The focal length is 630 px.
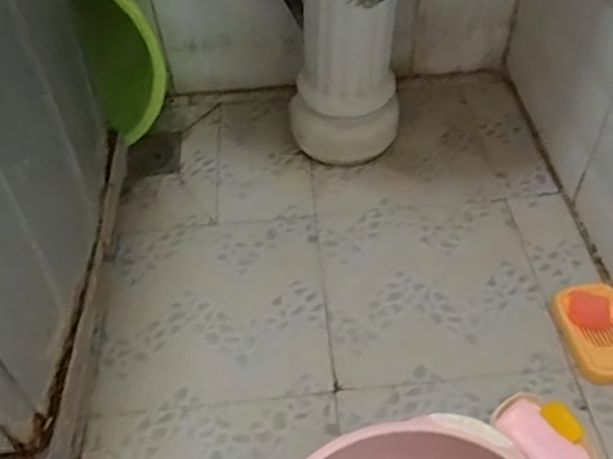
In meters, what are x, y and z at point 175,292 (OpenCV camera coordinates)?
(-0.184, 0.089, 0.892)

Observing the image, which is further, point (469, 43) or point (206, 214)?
point (469, 43)

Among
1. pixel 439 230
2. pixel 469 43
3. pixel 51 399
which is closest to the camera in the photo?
pixel 51 399

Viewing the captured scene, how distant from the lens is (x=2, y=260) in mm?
591

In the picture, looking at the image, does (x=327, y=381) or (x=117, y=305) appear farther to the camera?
(x=117, y=305)

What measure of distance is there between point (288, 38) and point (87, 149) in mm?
420

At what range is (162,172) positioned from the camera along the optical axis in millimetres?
1057

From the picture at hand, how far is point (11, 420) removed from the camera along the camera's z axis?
611mm

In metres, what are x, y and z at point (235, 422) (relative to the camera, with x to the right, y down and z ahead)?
(-0.085, 0.231, 0.756)

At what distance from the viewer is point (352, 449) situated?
0.581m

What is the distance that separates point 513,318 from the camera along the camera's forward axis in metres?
0.826

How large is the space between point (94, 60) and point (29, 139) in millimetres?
455

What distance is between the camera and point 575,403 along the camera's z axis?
0.742 m

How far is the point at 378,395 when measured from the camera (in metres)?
0.759

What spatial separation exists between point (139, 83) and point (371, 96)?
0.425m

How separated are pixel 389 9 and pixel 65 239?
0.511 meters

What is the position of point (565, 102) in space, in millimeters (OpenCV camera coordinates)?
(388, -191, 921)

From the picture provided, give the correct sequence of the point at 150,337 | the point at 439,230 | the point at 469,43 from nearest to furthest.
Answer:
the point at 150,337 → the point at 439,230 → the point at 469,43

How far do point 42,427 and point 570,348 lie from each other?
620mm

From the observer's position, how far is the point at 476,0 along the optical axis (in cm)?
103.4

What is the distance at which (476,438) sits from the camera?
23.14 inches

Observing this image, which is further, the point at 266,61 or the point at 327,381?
the point at 266,61

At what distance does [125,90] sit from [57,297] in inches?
20.24
